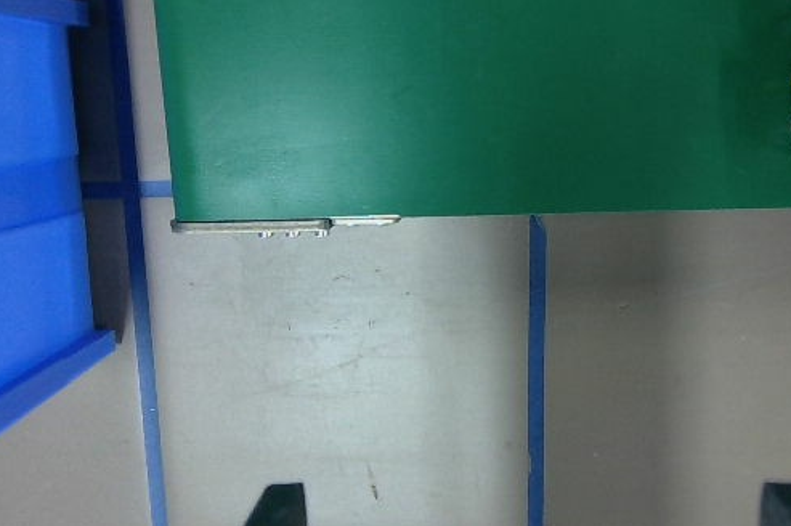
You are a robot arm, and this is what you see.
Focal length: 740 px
How far ahead, along the approach direction, is the blue bin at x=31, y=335 from the gripper fingers in cm? Roughly is fine.

It's 22 cm.

In which lateral direction, left or right, does the blue bin sit relative to the gripper?

Going by the photo, left.

